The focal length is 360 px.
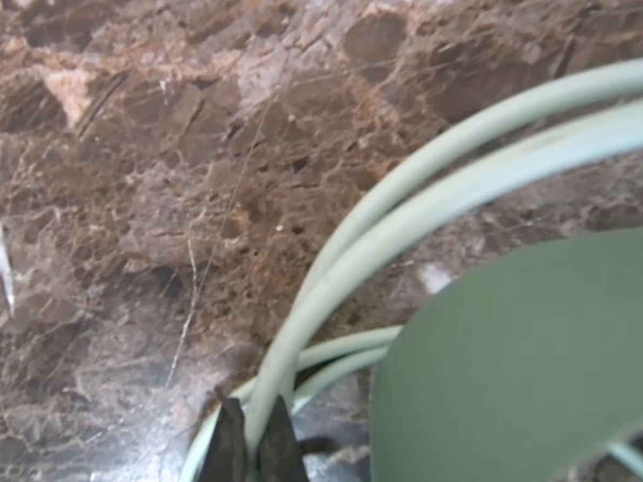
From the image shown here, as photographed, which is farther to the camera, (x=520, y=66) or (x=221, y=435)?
(x=520, y=66)

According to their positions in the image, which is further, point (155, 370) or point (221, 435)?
point (155, 370)

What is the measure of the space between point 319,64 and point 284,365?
0.234 feet

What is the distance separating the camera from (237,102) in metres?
0.095

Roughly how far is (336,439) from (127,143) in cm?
10.0

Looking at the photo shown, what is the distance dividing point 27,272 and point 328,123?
0.096 meters

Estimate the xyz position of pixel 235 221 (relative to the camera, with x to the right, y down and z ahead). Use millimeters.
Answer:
(-25, -5, 100)

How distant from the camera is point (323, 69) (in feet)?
0.316

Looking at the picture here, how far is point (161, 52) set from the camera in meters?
0.090

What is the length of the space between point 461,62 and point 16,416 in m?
0.161

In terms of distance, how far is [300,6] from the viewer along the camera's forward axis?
3.65 inches

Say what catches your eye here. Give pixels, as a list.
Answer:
- mint headphones [550, 365]

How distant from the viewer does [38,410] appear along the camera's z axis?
0.334 ft

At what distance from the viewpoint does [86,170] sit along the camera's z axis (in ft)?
0.302

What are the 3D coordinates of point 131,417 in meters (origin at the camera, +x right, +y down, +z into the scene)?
(-0.058, 0.050, 0.106)

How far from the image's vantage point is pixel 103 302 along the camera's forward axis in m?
0.099

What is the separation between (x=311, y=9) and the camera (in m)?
0.093
